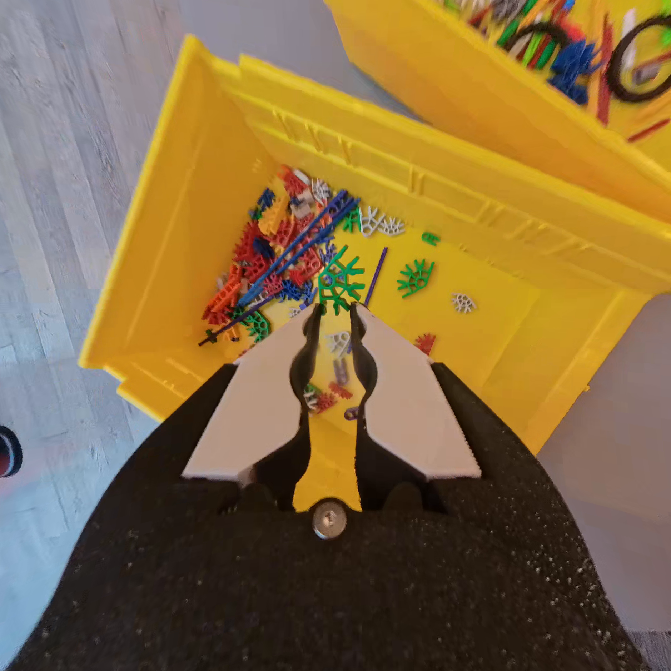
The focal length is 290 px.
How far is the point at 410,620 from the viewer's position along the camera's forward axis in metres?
0.041

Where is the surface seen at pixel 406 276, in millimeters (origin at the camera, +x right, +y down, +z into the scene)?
(59, -48, 239)

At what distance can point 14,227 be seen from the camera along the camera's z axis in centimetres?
126.6

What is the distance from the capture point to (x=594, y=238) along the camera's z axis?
0.140m

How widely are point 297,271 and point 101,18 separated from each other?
1.615 m

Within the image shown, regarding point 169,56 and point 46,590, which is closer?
point 169,56

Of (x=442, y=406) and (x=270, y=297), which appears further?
(x=270, y=297)

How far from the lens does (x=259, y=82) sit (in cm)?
16.3

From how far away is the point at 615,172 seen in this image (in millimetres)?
131

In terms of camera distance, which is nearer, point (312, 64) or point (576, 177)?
point (576, 177)

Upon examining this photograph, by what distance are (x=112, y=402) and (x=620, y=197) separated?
61.25 inches

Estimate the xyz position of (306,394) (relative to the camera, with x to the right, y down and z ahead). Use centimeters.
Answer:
(-2.6, 5.3, 25.6)

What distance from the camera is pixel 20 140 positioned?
1217 millimetres

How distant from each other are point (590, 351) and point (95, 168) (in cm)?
160.0

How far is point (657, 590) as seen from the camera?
213mm

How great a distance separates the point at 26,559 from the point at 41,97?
6.869 ft

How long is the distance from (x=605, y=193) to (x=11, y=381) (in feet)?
6.739

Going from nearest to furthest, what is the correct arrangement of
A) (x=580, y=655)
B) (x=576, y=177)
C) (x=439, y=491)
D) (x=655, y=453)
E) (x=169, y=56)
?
(x=580, y=655) → (x=439, y=491) → (x=576, y=177) → (x=655, y=453) → (x=169, y=56)

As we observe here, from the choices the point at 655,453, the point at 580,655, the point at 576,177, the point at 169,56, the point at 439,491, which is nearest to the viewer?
the point at 580,655

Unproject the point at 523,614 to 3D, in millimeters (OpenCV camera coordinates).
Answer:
(27, 40, 41)

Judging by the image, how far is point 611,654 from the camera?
0.131 ft

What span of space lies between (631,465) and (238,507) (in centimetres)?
29.4

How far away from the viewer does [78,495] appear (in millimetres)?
1298
